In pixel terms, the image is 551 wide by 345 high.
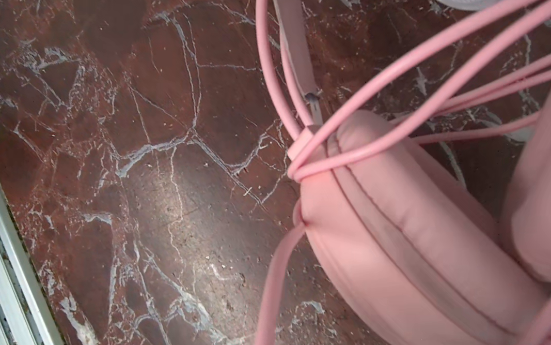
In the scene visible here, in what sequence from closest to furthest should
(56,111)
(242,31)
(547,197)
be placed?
1. (547,197)
2. (242,31)
3. (56,111)

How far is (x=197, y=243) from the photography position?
0.936 ft

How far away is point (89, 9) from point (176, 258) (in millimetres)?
237

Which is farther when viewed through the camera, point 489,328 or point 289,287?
point 289,287

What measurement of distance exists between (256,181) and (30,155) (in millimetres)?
234

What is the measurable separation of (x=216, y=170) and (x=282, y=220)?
0.066 meters

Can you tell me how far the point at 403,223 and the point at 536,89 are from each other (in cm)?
19.1

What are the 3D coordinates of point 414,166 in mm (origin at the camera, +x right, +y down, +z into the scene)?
(47, -2, 125)

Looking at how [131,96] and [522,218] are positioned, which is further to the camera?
[131,96]

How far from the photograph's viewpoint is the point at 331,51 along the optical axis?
0.892ft

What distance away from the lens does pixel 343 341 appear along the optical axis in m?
0.259

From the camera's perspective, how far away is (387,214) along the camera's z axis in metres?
0.121

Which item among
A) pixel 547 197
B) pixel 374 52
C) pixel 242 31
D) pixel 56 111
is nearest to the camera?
pixel 547 197

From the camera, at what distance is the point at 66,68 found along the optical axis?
1.055 feet

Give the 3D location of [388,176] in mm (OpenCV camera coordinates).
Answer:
(37, 1, 122)

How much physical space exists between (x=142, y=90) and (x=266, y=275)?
18.5 cm

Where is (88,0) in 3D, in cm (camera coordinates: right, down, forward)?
(-18.1, -15.5, 32.1)

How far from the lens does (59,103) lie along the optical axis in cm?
32.1

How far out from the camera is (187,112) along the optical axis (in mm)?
294

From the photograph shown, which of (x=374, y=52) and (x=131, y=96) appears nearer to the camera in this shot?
(x=374, y=52)

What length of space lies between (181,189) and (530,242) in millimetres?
236

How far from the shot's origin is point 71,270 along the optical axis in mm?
309

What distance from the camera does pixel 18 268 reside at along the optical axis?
31.9cm
